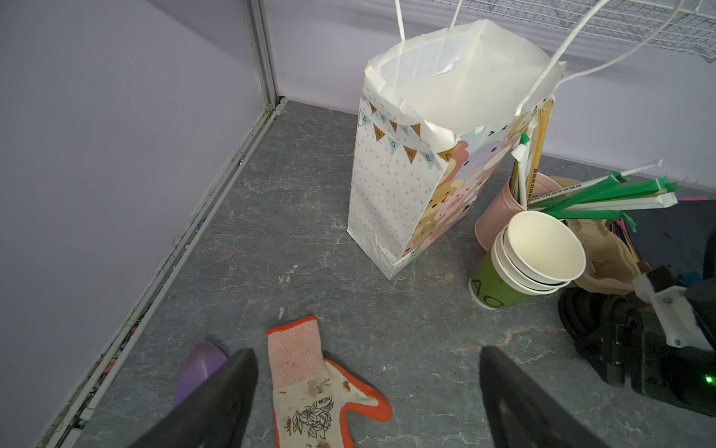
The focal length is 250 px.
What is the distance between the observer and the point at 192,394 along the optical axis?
71 millimetres

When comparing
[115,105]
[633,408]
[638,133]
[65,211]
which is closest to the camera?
[65,211]

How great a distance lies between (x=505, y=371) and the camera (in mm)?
79

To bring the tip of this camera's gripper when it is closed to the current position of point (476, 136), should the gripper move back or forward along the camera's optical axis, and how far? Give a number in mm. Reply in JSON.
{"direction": "forward", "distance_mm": 102}

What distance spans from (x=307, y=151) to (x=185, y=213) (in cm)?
26.1

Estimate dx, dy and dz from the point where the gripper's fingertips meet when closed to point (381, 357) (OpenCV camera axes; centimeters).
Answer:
(2.8, 12.6, 25.0)

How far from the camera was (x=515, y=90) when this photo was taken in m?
0.32

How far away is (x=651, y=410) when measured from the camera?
0.34 m

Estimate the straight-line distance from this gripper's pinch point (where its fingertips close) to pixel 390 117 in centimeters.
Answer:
19.0

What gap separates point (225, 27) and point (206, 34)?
55mm

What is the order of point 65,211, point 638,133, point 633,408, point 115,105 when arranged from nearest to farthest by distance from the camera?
point 65,211 < point 115,105 < point 633,408 < point 638,133

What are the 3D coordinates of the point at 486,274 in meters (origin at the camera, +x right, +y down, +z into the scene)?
(0.175, 0.070, 0.351)

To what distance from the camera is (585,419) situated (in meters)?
0.33

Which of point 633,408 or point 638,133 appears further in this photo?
point 638,133

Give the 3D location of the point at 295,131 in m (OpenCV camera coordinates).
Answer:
(-0.153, -0.193, 0.580)

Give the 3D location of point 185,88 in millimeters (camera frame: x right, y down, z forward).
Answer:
(-291, -205, 415)

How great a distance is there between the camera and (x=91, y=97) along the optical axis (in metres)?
0.29

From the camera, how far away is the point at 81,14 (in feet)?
0.88

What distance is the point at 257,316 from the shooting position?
0.36 meters

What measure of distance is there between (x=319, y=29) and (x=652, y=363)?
0.72 metres

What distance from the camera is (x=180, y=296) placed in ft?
1.20

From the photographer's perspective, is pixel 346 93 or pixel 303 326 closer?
pixel 303 326

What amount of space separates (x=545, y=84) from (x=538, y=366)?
34.6cm

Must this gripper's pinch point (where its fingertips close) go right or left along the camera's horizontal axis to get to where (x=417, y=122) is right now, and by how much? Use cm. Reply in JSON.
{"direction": "right", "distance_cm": 4.4}

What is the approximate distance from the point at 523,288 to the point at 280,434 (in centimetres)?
31.7

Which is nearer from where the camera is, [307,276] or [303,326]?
[303,326]

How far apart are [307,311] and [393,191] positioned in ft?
0.70
